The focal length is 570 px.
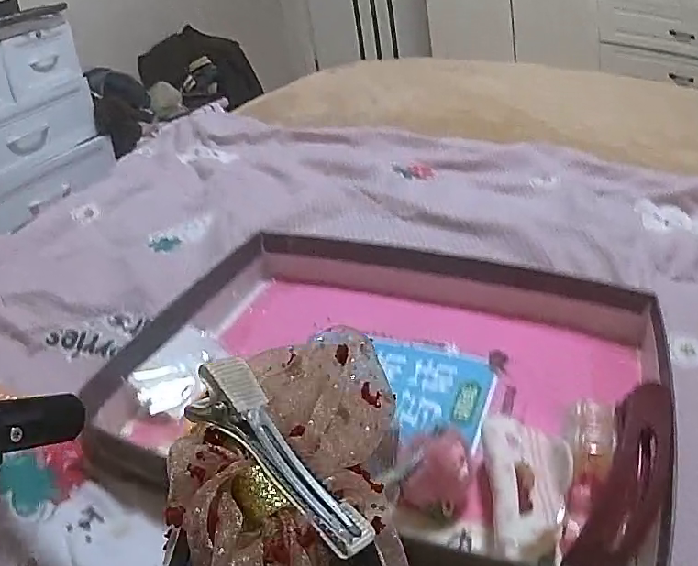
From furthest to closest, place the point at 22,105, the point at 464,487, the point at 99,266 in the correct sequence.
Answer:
the point at 22,105, the point at 99,266, the point at 464,487

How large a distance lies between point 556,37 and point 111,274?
2.472m

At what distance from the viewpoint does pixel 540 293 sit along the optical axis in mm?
374

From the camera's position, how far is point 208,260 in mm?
466

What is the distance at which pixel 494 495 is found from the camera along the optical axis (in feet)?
0.746

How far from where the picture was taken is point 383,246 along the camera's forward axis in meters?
0.412

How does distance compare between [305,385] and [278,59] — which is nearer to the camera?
[305,385]

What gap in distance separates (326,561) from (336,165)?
0.576m

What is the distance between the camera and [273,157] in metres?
0.703

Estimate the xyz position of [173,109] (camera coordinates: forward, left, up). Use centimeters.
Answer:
(179.2, 56.9, 61.0)

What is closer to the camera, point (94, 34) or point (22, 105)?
point (22, 105)

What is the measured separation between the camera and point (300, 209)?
0.535 meters

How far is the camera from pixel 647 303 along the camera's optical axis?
0.343 meters

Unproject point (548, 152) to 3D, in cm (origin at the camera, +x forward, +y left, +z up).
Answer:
(65.1, -24.5, 16.7)

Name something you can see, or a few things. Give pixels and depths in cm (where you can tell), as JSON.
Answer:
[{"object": "dark red hairband", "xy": [629, 479], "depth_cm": 21.3}, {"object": "box", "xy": [658, 369]}]

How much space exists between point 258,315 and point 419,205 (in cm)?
19.9

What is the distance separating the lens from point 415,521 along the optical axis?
24.1cm

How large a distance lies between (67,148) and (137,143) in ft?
0.750
